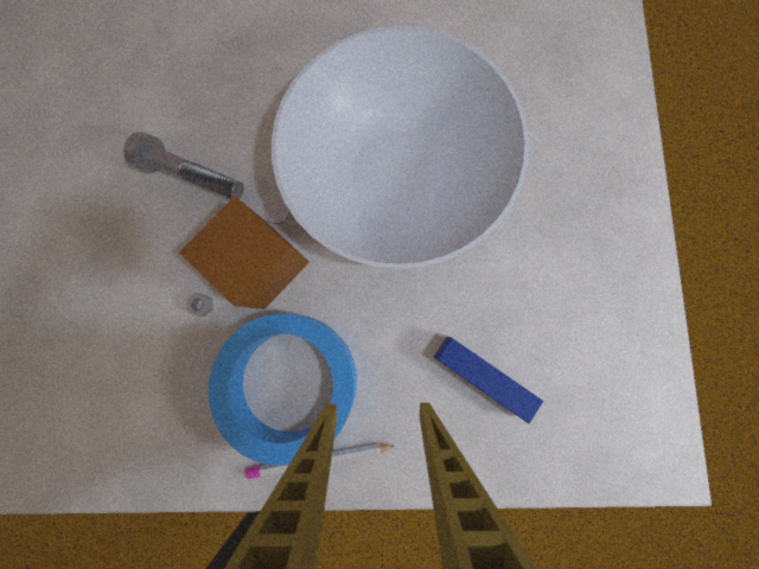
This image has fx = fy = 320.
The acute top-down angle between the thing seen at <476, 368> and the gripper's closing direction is 35 degrees.
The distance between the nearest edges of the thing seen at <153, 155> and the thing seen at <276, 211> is 20 mm.
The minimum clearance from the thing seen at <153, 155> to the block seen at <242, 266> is 22 mm.
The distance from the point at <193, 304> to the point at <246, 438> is 112 mm.
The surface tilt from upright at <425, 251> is 32 degrees.
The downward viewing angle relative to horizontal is 83 degrees.
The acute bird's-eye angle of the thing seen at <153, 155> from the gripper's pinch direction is 24 degrees.
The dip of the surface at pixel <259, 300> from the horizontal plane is 90 degrees.
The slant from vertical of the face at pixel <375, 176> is 90 degrees.
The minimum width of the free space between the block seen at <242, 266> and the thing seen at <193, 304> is 23 mm.
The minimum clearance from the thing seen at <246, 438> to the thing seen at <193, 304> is 34 mm.
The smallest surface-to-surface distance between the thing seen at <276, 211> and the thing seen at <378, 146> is 32 mm.
